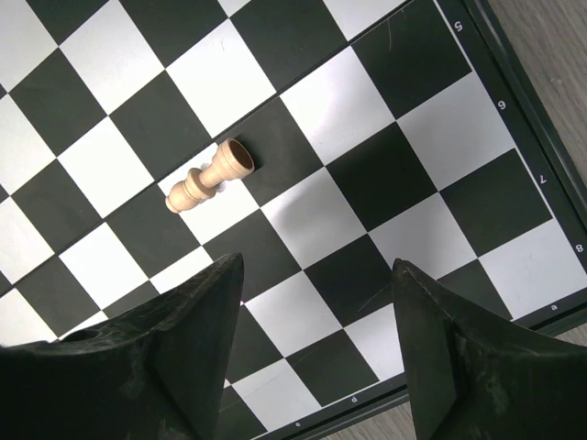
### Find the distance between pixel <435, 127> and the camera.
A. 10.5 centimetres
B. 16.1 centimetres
B

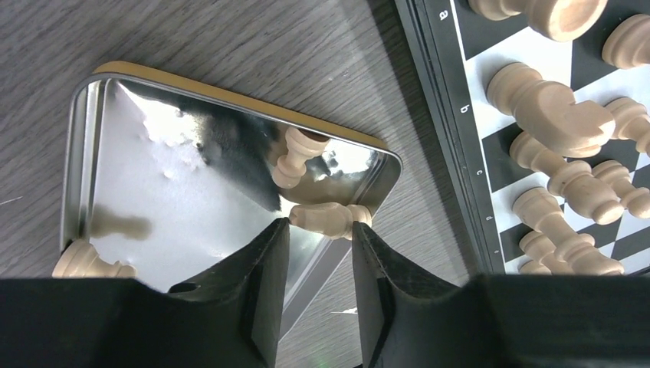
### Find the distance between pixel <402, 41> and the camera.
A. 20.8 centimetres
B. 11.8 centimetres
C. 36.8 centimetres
B

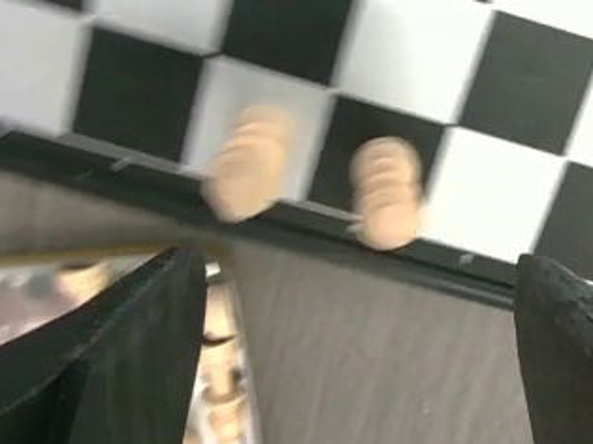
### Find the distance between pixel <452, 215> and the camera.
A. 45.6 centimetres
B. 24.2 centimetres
B

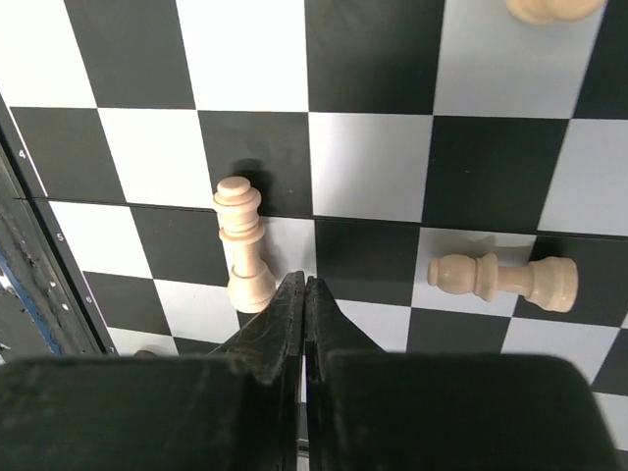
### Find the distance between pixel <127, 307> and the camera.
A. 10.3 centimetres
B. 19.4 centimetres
B

